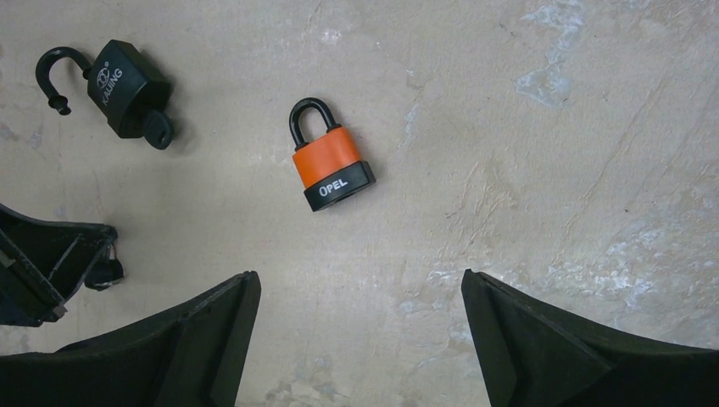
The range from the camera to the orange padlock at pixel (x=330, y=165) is 236 millimeters.
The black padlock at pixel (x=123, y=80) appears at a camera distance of 261 millimeters.
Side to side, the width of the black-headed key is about 27 millimeters.
